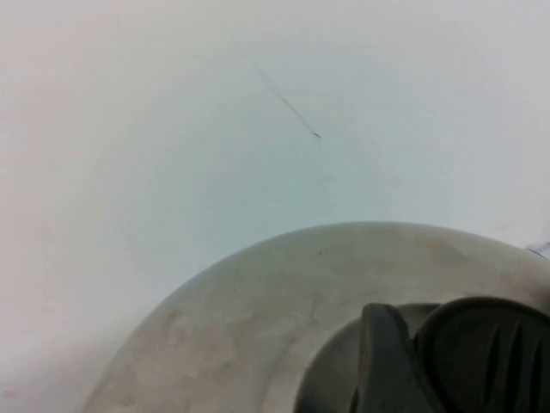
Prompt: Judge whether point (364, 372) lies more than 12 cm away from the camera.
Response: No.

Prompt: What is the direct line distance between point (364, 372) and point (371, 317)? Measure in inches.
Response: 0.9 in.

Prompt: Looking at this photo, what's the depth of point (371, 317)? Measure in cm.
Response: 10.5 cm.

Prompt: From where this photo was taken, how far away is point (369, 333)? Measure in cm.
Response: 9.8 cm.

